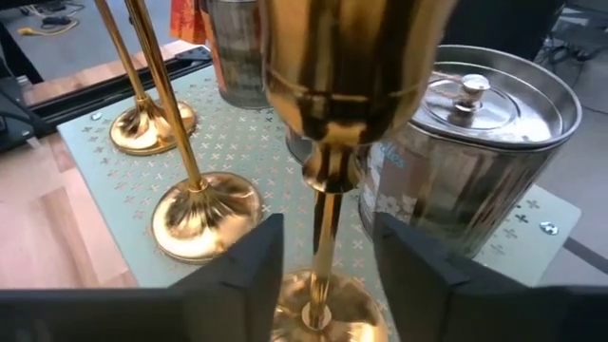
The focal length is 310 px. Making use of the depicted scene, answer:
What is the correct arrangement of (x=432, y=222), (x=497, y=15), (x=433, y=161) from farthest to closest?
(x=497, y=15), (x=432, y=222), (x=433, y=161)

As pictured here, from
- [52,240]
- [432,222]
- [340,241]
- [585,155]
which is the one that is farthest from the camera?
[585,155]

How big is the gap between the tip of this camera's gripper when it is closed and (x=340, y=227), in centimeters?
8.0

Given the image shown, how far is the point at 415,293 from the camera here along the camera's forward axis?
74 millimetres

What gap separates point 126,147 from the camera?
23.0cm

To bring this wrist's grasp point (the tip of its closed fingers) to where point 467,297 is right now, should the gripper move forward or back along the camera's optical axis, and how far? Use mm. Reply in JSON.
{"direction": "back", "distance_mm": 54}

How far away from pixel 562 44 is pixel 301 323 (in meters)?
2.730

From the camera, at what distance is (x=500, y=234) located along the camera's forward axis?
0.182m

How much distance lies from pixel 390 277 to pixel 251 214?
116mm

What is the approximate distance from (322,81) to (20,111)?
1.980 feet

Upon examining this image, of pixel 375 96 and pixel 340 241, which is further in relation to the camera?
pixel 340 241

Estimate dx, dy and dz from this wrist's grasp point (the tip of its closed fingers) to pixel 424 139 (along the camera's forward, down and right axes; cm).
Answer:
(0.6, -3.2, 3.5)

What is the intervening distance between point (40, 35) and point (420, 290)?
11.653ft

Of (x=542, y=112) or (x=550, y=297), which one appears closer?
(x=550, y=297)

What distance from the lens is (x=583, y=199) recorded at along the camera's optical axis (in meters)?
1.334

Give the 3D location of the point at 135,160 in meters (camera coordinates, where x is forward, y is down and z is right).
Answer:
(0.228, -0.011, -0.124)

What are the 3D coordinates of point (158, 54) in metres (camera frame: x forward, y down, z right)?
(0.118, -0.046, -0.056)

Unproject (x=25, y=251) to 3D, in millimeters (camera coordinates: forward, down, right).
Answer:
(345, 86, -313)

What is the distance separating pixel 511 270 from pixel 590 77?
8.497ft

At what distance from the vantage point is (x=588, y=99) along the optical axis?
181.3cm

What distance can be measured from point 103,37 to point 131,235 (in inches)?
120.65

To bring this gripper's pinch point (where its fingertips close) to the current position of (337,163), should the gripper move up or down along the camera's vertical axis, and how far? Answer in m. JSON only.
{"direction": "up", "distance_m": 0.021}

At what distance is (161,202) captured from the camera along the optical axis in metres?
0.192

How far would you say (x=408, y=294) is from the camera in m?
0.079

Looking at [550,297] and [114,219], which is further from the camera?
[114,219]

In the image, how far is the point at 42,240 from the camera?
0.354m

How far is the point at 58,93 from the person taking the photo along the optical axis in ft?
1.796
